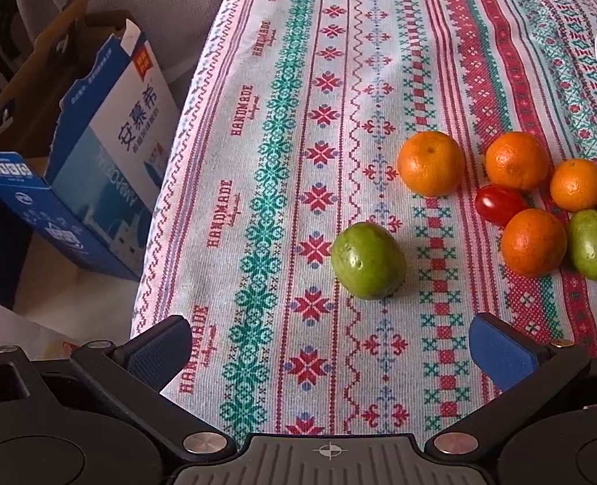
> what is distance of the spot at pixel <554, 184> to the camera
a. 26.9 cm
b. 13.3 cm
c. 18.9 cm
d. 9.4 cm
c. 18.9 cm
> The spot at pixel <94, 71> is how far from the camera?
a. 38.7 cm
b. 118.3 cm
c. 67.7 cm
a. 38.7 cm
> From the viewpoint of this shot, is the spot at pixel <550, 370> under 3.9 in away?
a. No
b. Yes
b. Yes
